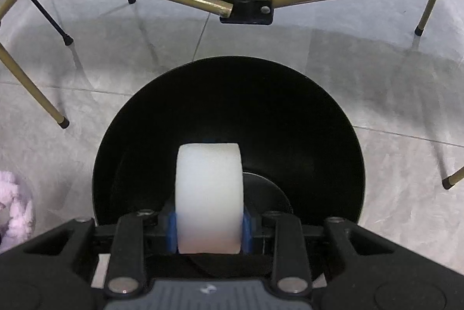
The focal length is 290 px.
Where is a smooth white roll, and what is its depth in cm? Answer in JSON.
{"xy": [209, 170], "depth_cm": 11.9}
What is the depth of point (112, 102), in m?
0.606
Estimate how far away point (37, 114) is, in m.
0.627
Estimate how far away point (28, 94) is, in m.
0.666
